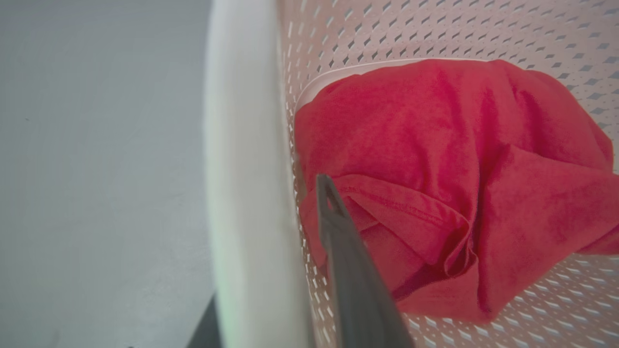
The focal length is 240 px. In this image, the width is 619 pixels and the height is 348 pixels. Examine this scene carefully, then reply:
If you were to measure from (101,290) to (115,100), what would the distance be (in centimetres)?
22.8

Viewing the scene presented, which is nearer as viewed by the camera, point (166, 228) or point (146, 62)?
point (166, 228)

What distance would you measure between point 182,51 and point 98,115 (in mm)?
138

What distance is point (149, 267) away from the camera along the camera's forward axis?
0.240 meters

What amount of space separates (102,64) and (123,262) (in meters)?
0.258

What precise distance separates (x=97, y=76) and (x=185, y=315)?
12.60 inches

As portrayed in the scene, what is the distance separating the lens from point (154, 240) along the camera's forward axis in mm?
235

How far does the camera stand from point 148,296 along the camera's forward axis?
242 millimetres

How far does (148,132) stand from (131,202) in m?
0.110

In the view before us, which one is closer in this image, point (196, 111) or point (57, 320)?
point (57, 320)

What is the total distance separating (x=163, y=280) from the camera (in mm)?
240

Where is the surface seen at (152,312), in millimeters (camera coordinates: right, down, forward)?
(-165, 155, 239)

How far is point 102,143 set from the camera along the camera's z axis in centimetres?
28.2

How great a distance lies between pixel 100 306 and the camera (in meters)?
0.223

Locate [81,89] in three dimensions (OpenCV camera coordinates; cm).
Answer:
(-30.5, -10.2, 30.2)

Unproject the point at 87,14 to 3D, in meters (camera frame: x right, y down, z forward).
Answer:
(-0.299, -0.205, 0.300)

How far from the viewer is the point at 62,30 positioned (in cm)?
30.1

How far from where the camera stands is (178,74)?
302mm

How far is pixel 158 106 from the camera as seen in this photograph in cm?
29.9

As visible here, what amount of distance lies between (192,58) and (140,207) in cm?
19.7
